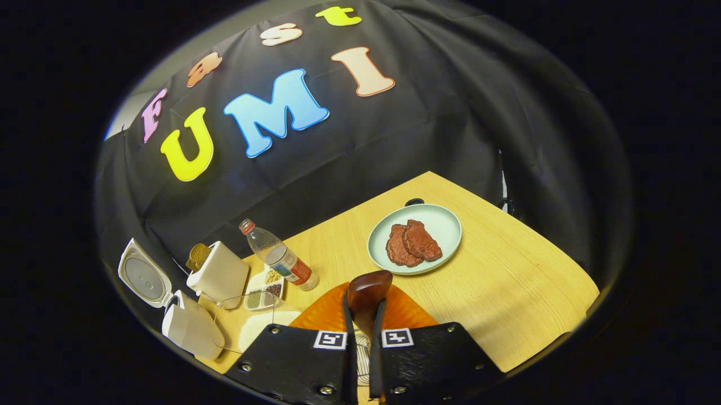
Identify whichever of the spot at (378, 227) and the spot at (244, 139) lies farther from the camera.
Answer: The spot at (244, 139) is further.
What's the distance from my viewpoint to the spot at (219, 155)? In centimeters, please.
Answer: Depth: 53.1 cm.
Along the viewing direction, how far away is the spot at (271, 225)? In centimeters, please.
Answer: I'd say 68.9 cm.
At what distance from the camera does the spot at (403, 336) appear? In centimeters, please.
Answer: It's roughly 6.2 cm from the lens.
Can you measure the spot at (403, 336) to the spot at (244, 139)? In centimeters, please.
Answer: Best guess: 75.4 cm.
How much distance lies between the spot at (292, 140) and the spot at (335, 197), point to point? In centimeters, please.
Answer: Looks like 29.3 cm.
